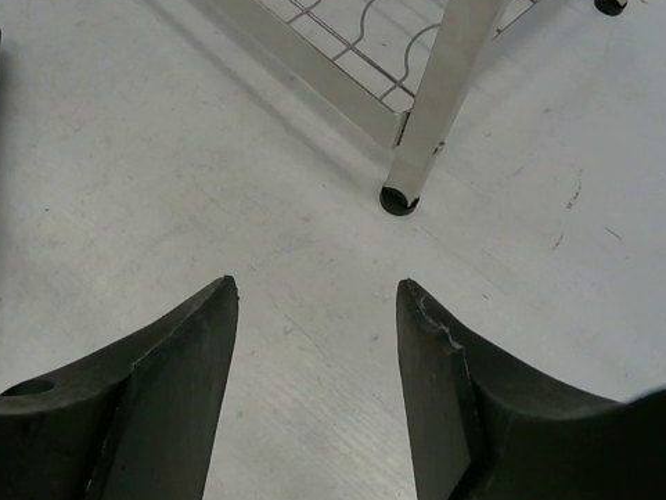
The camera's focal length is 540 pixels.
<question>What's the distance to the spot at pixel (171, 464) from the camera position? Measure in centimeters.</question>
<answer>Around 9.4cm.</answer>
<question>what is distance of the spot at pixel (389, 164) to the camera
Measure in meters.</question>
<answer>Around 0.342m.</answer>
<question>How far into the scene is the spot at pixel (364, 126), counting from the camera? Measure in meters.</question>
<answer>Around 0.290m.</answer>
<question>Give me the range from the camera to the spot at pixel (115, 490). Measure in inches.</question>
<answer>Around 2.8in.</answer>
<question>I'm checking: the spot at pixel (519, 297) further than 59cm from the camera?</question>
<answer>No.</answer>
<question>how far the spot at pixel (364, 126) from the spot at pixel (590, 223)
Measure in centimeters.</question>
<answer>Around 16.1cm.</answer>
